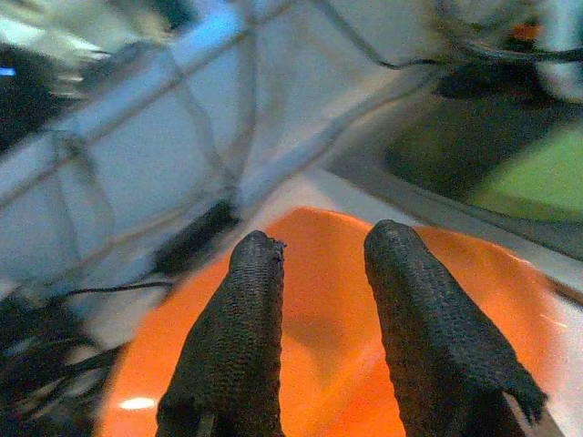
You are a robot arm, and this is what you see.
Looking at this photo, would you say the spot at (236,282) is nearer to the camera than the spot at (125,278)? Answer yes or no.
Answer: Yes.
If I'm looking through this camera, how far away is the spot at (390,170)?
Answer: 37 cm.
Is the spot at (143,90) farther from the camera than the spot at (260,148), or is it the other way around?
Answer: The spot at (260,148).
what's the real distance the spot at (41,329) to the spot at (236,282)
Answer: 51 cm.
